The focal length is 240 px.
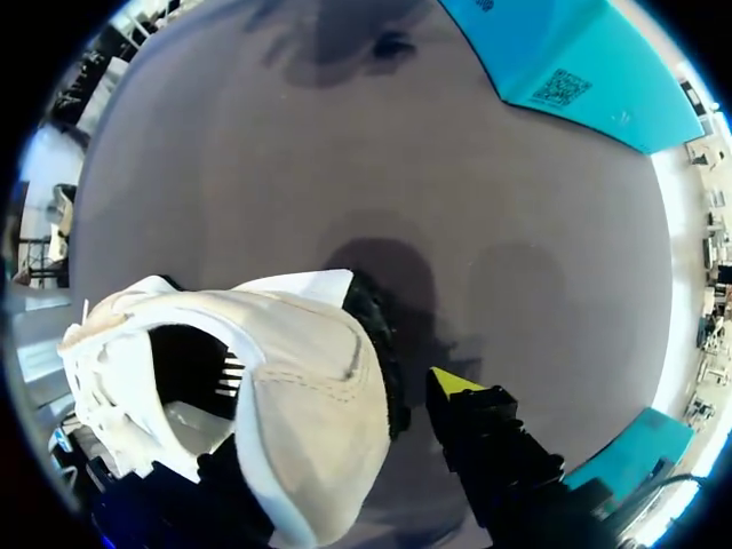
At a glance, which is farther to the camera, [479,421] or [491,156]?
[491,156]

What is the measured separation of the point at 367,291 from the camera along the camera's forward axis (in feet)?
0.441

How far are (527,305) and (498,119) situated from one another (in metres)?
0.141

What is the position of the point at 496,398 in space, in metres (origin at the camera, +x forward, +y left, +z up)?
(0.072, -0.041, -0.042)

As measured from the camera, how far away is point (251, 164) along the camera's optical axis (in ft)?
0.435

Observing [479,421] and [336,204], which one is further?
[336,204]

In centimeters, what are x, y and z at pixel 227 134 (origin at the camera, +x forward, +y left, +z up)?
(13.0, 11.9, 11.2)

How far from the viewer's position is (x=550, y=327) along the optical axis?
0.476ft

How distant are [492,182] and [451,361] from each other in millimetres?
121

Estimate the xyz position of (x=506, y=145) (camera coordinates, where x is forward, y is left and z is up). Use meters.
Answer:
(0.138, -0.090, 0.099)

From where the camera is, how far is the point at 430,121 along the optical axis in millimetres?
136

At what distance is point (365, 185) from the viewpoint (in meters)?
0.136

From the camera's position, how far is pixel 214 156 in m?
0.130

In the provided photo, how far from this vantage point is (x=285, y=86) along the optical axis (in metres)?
0.130

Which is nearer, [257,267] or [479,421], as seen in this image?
[479,421]

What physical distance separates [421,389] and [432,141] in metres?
0.162

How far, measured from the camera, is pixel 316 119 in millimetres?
133

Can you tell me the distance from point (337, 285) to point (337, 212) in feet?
0.144

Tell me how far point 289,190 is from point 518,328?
0.175 metres

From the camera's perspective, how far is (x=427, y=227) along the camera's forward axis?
13.9 centimetres

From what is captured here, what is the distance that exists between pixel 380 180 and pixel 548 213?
0.406 feet
